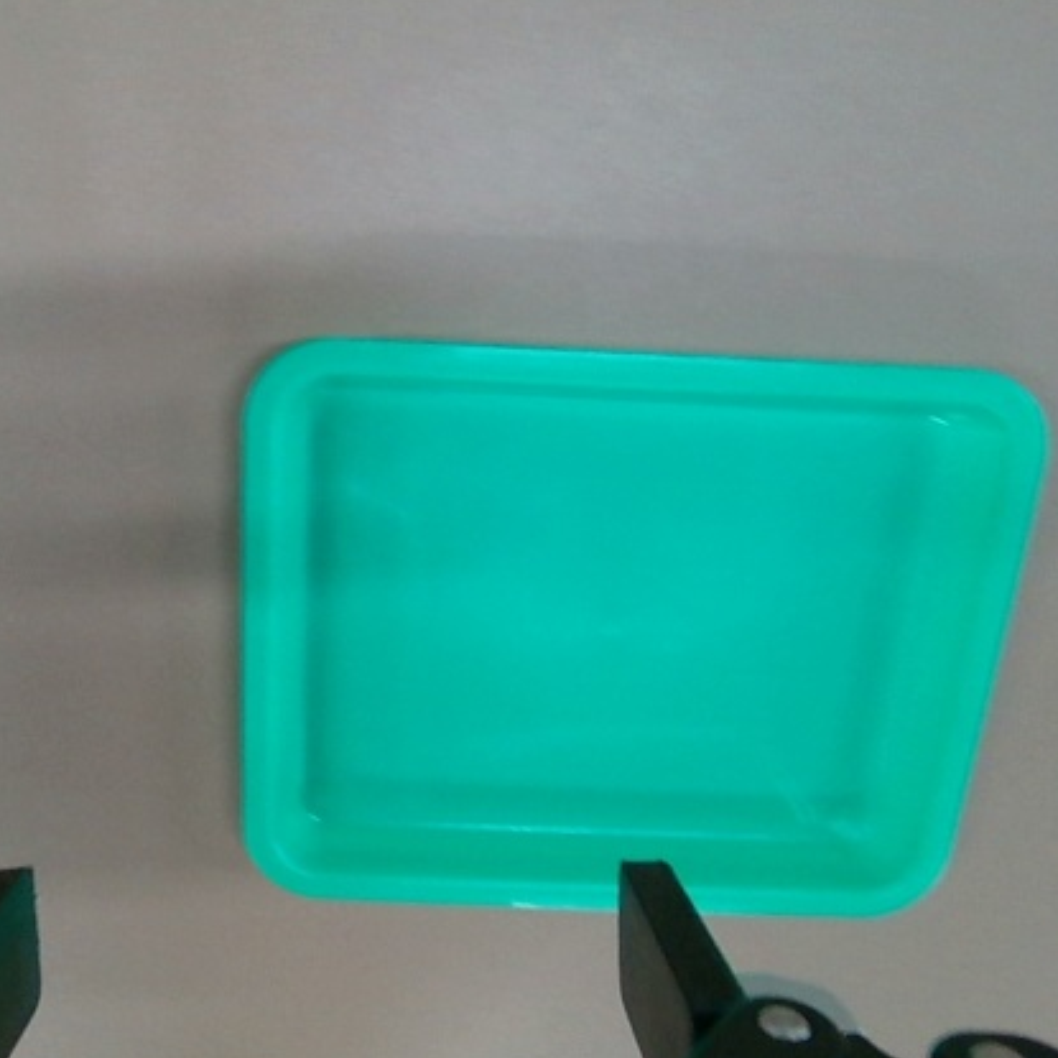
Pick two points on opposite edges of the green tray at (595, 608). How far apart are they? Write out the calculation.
True span ≈ 33.1 cm
Opposite edges: (243, 613), (1000, 649)
Span in pixels = √((1000 − 243)² + (649 − 613)²) = 758 px
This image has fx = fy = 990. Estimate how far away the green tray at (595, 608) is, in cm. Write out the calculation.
Distance = focal length × true span / span in pixels = 990 × 33.1 / 758 = 43.2 cm
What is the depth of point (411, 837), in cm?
48.1
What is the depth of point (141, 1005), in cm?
51.6
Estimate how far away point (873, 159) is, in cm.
39.6
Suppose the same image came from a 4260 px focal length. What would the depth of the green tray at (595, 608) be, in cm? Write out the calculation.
Distance = focal length × true span / span in pixels = 4260 × 33.1 / 758 = 186.0 cm
